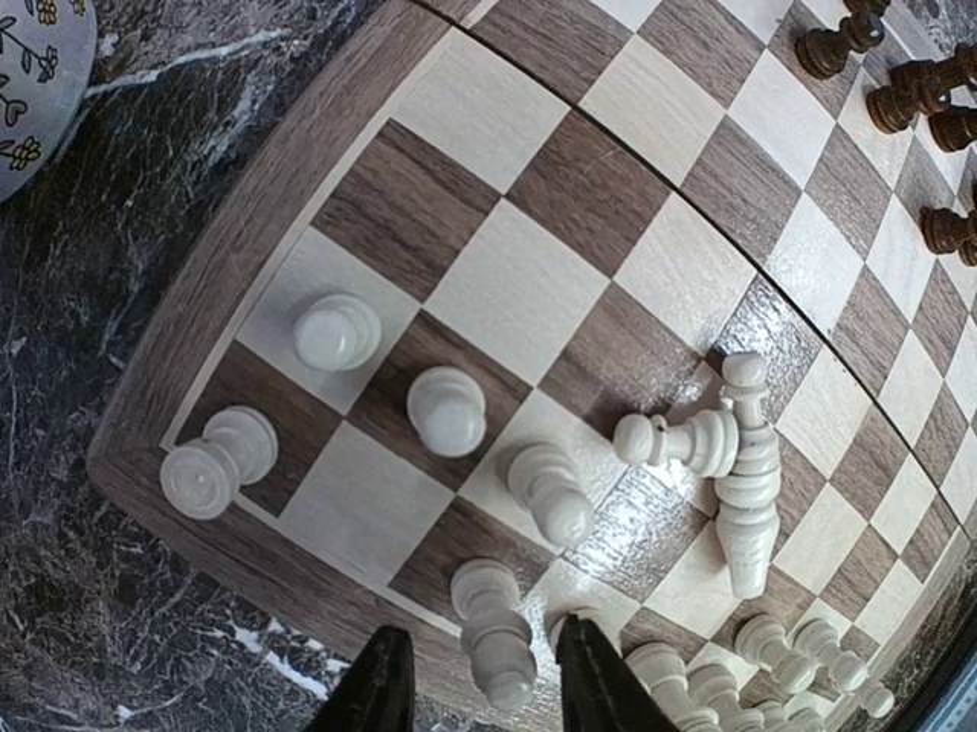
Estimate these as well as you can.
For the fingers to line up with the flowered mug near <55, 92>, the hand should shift 4.7 inches left.
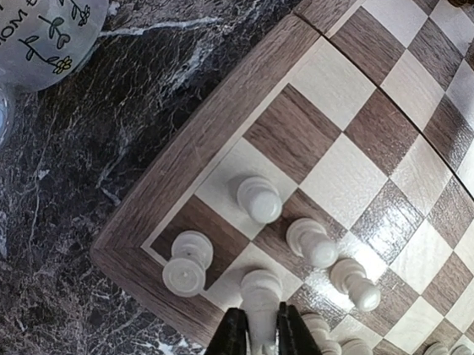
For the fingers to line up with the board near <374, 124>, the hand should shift 2.0 inches right.
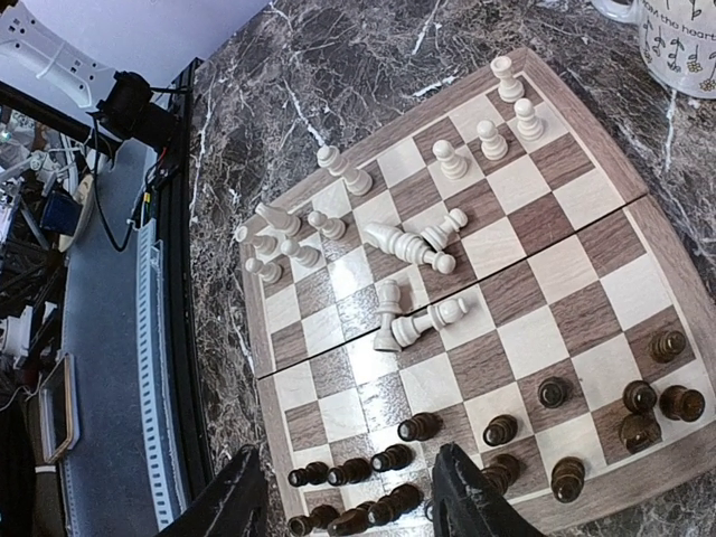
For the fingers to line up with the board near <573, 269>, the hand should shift 4.6 inches right.
